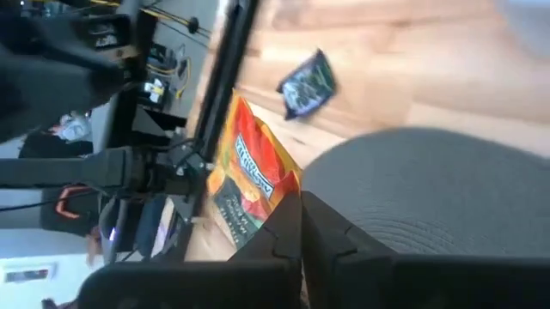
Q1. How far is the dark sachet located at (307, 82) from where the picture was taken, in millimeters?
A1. 331 millimeters.

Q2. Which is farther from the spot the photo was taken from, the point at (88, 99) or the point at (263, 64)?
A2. The point at (263, 64).

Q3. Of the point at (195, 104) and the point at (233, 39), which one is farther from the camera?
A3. The point at (195, 104).

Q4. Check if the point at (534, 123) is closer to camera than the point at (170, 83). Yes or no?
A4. Yes.

